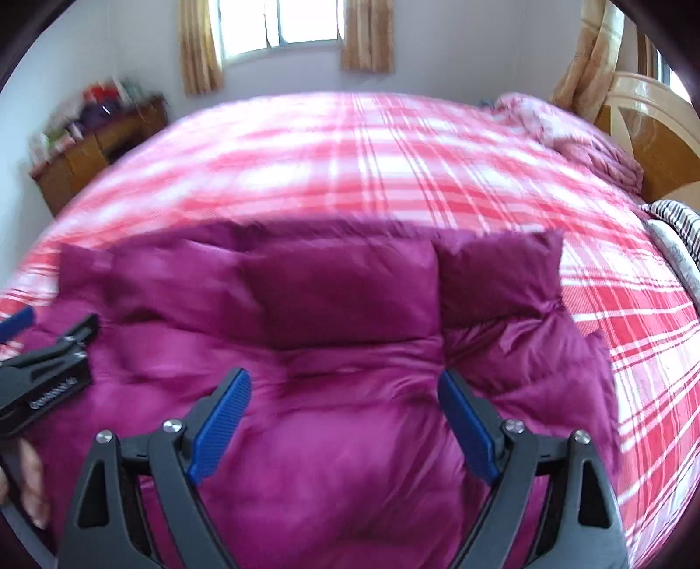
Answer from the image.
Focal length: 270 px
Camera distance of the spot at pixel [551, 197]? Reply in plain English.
Estimated at 12.0 inches.
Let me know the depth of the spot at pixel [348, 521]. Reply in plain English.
3.3 inches from the camera.
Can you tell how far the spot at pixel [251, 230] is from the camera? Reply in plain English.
6.1 inches from the camera.
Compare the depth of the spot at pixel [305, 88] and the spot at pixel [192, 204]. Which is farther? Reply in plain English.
The spot at pixel [305, 88] is the more distant one.
